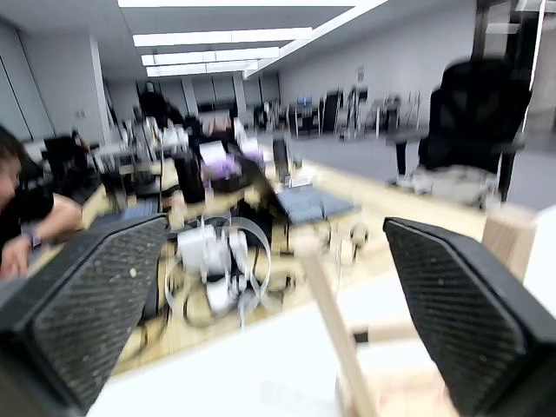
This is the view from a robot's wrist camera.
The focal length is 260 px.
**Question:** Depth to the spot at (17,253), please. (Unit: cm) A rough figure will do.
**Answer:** Somewhere near 80cm.

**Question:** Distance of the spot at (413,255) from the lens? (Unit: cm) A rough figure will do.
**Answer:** Depth: 8cm.

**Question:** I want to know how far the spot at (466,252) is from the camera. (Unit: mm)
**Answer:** Approximately 62mm.

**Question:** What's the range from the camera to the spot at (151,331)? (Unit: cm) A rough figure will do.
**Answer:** 48cm.

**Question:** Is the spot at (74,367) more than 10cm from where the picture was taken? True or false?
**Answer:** False

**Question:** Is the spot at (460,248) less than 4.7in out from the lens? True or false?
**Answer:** True

